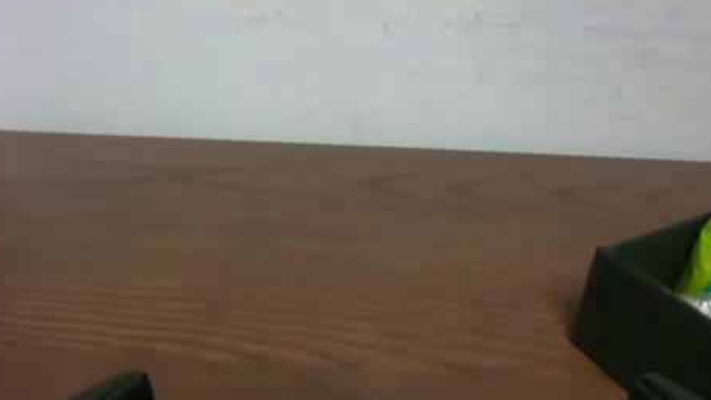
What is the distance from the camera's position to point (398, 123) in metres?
0.60

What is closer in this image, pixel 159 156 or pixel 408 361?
pixel 408 361

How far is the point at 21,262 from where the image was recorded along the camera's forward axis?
412 millimetres

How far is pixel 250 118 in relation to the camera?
0.62m

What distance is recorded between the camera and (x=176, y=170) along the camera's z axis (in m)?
0.56

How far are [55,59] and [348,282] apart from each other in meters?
0.46

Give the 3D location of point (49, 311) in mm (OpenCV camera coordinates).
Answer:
(-211, 77, 361)

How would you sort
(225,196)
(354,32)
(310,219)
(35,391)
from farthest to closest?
(354,32) → (225,196) → (310,219) → (35,391)

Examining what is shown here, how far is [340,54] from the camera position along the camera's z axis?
56.6cm

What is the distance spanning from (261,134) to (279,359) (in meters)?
0.36

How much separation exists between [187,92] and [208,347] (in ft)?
1.20

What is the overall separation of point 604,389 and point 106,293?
344 mm

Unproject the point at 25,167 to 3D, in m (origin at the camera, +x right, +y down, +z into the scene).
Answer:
(-0.350, -0.034, 0.563)

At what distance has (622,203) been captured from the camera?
0.49m

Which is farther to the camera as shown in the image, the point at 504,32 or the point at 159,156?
the point at 159,156

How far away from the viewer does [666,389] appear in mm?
79

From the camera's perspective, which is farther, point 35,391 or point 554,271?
point 554,271

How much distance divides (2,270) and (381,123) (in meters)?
0.39

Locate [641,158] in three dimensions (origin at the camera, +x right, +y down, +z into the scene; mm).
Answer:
(339, -49, 586)

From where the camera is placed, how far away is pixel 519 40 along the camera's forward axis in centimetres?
53.9

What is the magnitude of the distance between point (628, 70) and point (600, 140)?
8.4 cm

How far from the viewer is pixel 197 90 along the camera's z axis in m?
0.60

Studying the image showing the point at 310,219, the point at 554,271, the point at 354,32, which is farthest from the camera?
the point at 354,32
